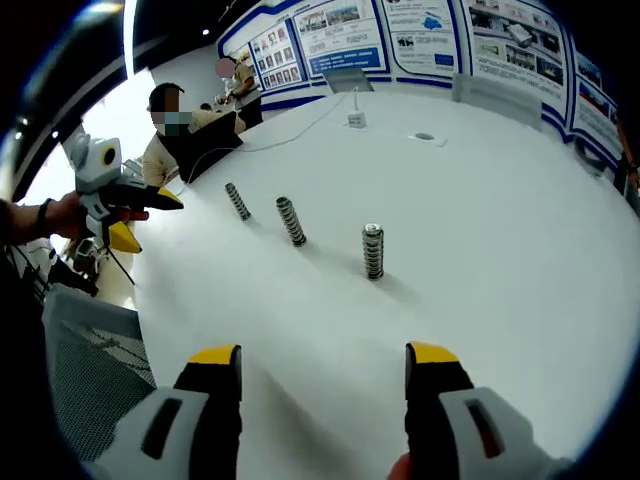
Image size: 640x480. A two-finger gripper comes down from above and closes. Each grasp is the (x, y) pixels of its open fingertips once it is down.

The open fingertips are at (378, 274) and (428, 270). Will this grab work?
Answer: No

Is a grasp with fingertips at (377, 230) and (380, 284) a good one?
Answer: Yes

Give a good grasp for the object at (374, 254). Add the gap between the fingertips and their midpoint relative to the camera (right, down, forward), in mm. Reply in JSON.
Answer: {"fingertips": [[356, 256], [390, 254]], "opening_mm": 27, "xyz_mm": [40, 6, 165]}

